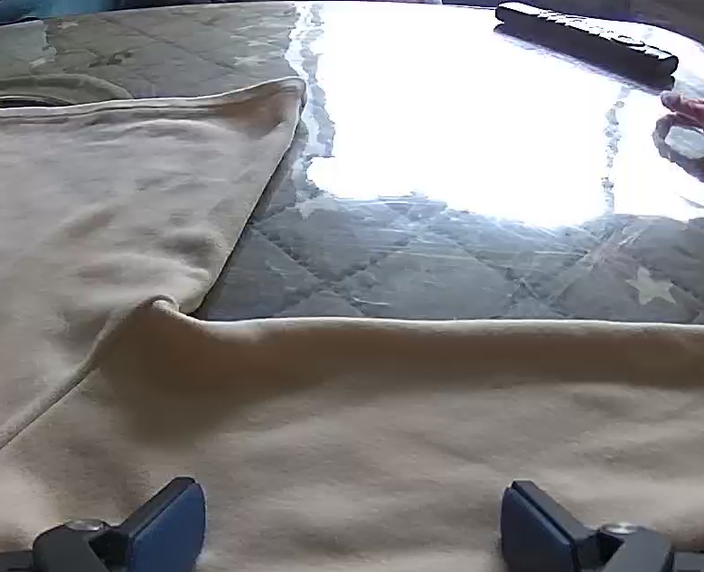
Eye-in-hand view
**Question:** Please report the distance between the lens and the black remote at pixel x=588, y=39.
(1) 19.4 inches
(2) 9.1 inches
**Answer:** (1) 19.4 inches

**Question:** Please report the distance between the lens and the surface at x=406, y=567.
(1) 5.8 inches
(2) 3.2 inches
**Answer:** (1) 5.8 inches

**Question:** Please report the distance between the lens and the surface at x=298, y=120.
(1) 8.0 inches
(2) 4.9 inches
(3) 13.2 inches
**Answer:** (3) 13.2 inches

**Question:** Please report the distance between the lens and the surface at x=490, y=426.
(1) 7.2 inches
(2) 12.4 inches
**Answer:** (1) 7.2 inches

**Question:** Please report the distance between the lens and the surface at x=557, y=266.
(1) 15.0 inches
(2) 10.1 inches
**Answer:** (2) 10.1 inches

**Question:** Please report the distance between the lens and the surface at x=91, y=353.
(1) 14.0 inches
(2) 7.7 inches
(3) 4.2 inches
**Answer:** (2) 7.7 inches

